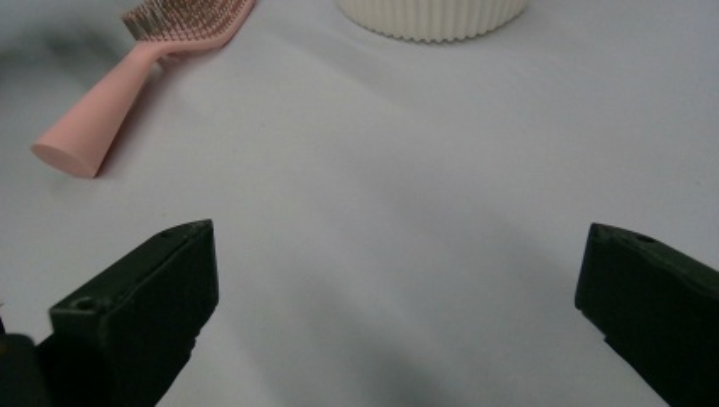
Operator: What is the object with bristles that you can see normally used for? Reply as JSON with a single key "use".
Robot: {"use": "brushing hair"}
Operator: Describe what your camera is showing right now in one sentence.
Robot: A pink hairbrush and the bottom of a cream ribbed object are on a plain white surface, with two dark gripper fingers in the foreground.
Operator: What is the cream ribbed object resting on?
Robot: a plain white surface
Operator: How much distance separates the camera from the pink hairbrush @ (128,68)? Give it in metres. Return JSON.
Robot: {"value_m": 0.234}
